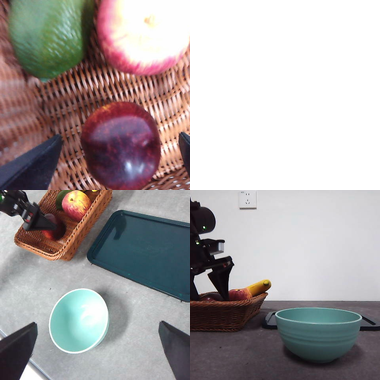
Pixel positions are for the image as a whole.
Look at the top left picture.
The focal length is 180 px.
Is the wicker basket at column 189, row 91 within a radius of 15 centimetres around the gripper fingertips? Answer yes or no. Yes
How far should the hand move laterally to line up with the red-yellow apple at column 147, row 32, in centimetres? Right by 1.6 centimetres
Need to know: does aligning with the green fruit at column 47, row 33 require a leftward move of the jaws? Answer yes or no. Yes
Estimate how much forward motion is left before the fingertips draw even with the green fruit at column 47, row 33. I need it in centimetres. Approx. 1.8 centimetres
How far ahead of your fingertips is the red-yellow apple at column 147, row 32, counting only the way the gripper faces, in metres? Approx. 0.013 metres
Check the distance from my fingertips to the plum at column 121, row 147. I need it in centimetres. Approx. 1.2 centimetres
